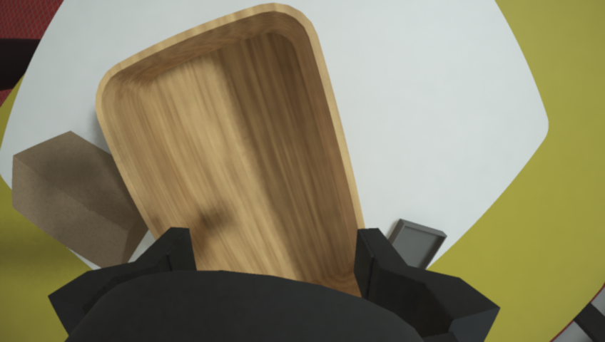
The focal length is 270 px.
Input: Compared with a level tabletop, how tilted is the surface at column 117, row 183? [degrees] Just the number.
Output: 90
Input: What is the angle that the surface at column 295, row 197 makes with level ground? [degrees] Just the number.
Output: 0
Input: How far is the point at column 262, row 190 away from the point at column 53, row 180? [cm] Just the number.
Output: 15
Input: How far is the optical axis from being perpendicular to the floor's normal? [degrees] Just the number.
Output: 69
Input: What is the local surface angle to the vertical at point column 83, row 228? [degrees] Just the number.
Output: 90
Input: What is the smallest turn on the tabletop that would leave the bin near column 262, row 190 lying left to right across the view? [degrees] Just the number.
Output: 74
